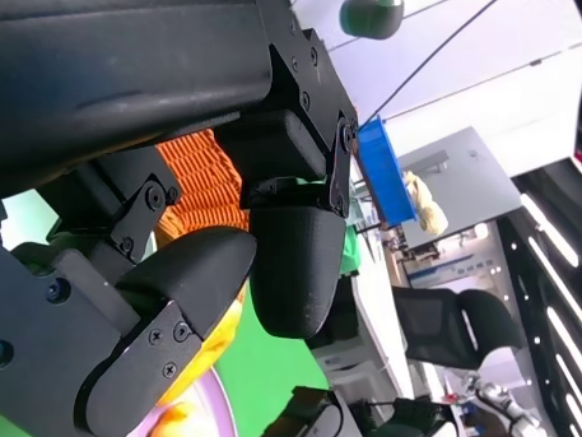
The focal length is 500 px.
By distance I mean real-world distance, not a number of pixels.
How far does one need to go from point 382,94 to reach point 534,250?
3.840 metres

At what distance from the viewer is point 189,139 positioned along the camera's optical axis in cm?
53.3

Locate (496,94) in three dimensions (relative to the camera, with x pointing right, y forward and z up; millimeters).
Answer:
(812, 1998, 489)

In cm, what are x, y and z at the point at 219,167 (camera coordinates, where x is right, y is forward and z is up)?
(-7.8, 55.1, 5.6)

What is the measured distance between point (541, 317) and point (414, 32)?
427.4 centimetres

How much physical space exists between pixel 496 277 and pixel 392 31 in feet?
13.710

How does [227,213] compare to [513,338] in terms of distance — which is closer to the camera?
[227,213]

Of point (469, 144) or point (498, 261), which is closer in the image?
point (469, 144)

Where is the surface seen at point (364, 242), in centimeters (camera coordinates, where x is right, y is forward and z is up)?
(21.3, 145.2, -7.1)

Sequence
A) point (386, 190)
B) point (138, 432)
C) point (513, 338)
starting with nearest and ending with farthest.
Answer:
point (138, 432), point (386, 190), point (513, 338)

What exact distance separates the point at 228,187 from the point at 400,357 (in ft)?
3.986

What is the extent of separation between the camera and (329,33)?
6.474 ft

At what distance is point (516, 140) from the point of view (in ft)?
7.382

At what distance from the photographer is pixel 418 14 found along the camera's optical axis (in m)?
1.966

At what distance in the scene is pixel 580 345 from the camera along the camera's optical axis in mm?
5139

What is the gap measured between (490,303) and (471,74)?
0.915 metres

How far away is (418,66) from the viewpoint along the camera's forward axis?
1.999 m

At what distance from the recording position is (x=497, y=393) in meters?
2.259

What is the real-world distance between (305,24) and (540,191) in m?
4.446

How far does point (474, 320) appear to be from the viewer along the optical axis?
2002 millimetres

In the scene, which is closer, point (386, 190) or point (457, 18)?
point (386, 190)

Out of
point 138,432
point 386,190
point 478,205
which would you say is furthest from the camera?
point 478,205

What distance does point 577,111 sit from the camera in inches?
83.74
